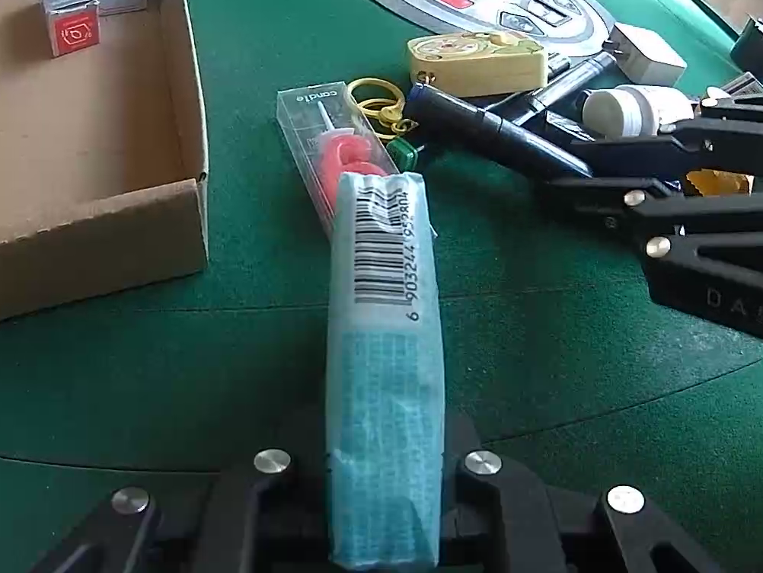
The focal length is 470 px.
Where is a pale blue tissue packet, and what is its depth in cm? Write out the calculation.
Location: (384, 326)
Endpoints: (327, 371), (443, 371)
Span in pixels = 443 - 327 = 116 px
Actual span: about 2.0 cm
Distance from the camera = focal length * actual span / span in pixels = 470 * 2.0 / 116 = 8.1 cm
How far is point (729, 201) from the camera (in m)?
0.103
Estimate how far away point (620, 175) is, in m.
0.167
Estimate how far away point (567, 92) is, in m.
0.214
